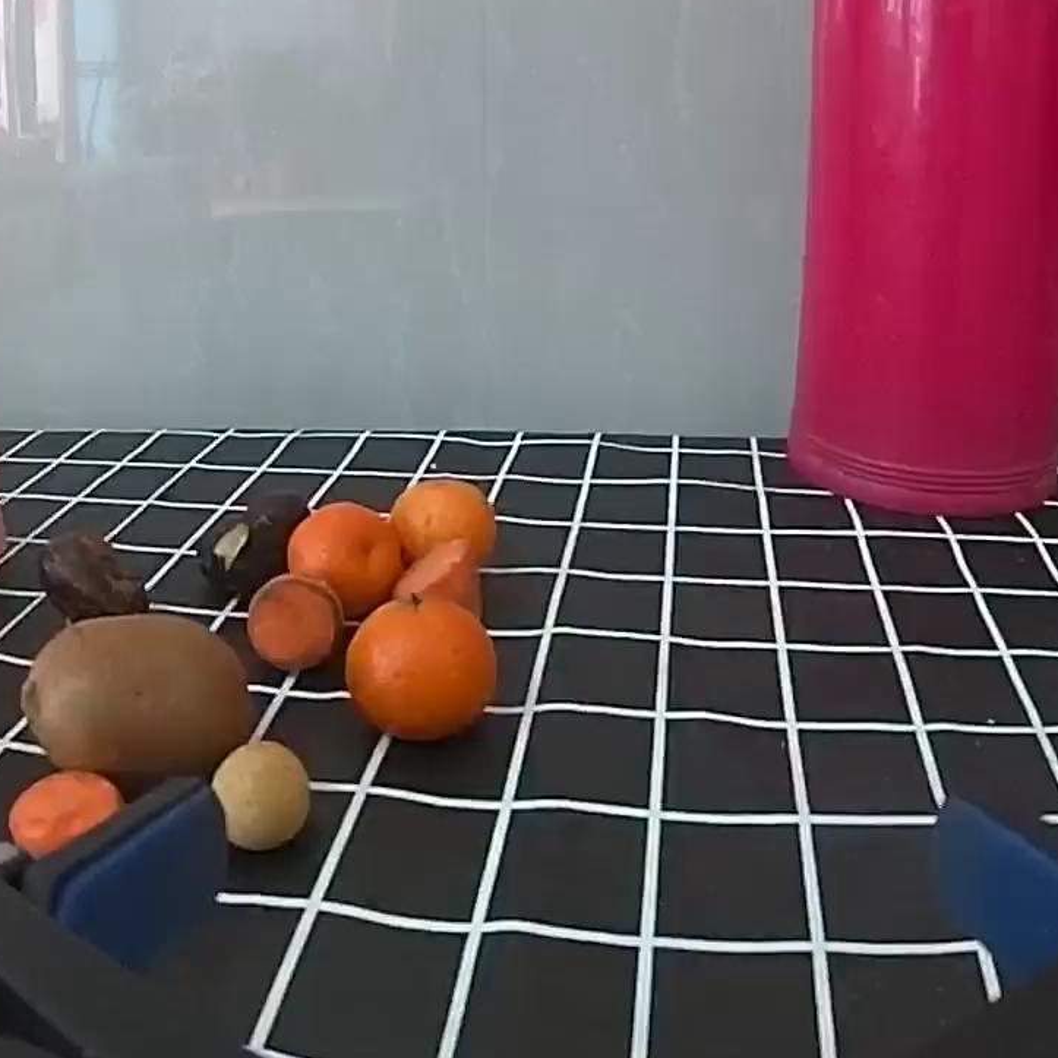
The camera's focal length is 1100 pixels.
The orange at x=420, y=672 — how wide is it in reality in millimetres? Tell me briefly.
The orange at x=420, y=672 is roughly 42 millimetres across.
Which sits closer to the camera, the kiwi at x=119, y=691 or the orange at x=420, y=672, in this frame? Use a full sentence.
Between the kiwi at x=119, y=691 and the orange at x=420, y=672, the one more in the foreground is the kiwi.
